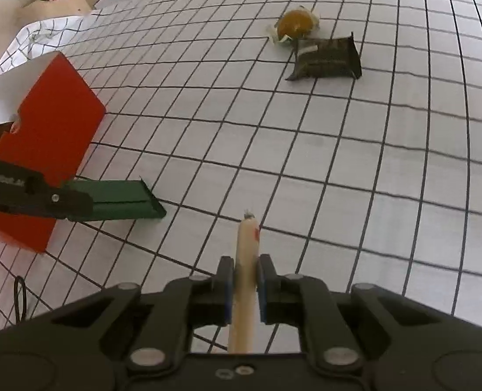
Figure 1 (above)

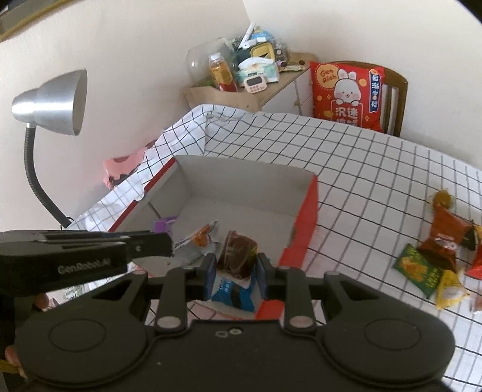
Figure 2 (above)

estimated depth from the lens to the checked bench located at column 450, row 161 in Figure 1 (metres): 0.219
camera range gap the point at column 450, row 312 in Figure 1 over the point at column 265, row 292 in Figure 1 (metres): 0.076
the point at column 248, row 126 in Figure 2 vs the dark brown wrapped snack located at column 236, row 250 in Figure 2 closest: dark brown wrapped snack located at column 236, row 250 in Figure 2
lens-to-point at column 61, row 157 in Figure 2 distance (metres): 0.525
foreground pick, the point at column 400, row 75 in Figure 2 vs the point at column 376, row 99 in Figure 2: point at column 400, row 75 in Figure 2
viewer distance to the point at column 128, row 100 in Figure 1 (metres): 0.381
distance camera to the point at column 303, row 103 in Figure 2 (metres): 0.893
